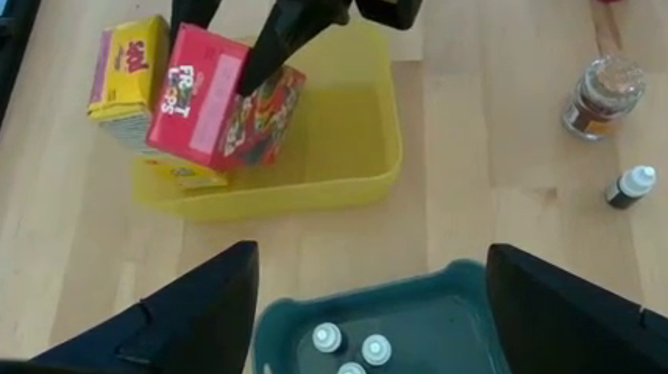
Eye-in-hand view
The spot at pixel (241, 285) is how far from the camera? I need it in metres.
0.090 m.

Camera-to-spot at pixel (632, 268) range? I need it in metres.
0.346 m.

Determine whether the yellow tray near (344, 164) is positioned at a distance of less than 0.8 m from the camera. Write 1 for yes and 0 for no.
1

For the spot at pixel (2, 331) and the grey-blue tray near (287, 343), which is farther from the camera?
The spot at pixel (2, 331).

Depth-wise, the yellow carton near (130, 67) or the spot at pixel (656, 254): which comes first?
The yellow carton near (130, 67).

what's the real distance the yellow tray near (344, 164) to the red carton near (217, 102)
I need it in metres.
0.146 m.

